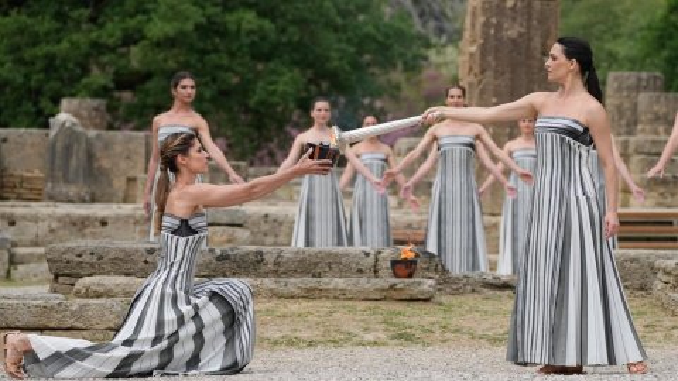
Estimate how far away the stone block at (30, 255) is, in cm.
2206.2
